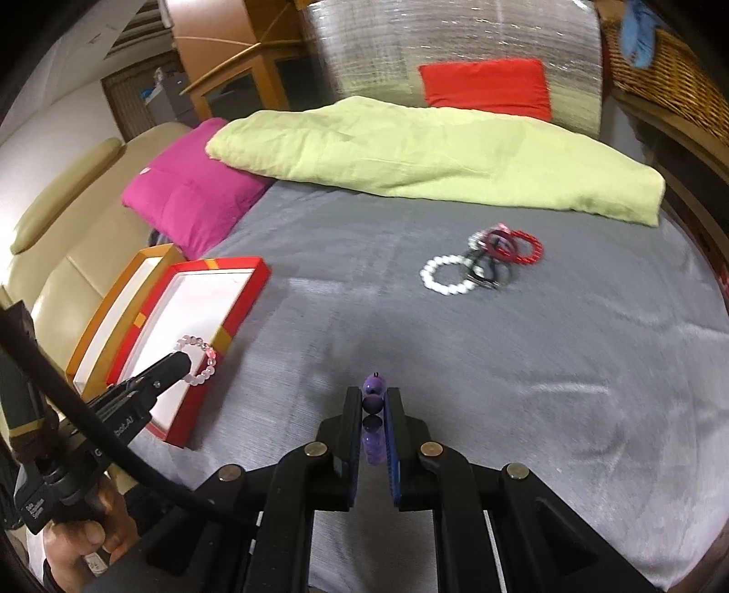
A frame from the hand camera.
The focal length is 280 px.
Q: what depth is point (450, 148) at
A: 38.0 cm
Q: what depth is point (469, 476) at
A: 6.2 cm
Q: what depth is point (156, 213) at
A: 46.0 cm
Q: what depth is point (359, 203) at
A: 45.8 cm
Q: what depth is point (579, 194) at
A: 31.5 cm
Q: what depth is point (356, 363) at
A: 26.7 cm
